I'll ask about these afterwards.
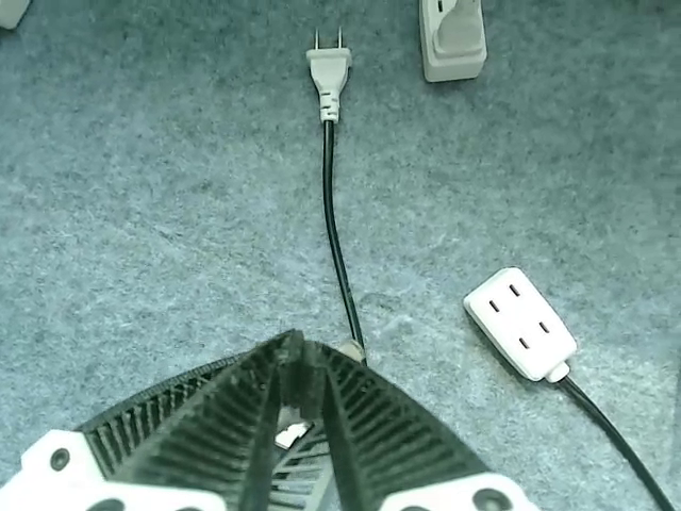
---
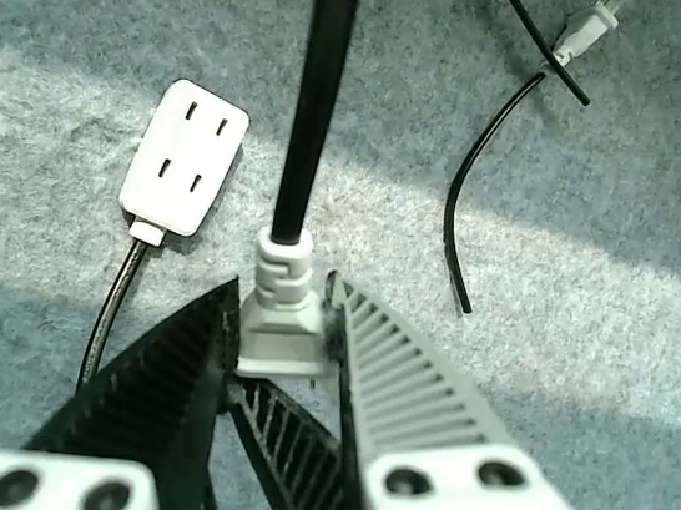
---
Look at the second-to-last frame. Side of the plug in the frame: right.
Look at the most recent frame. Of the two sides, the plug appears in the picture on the right.
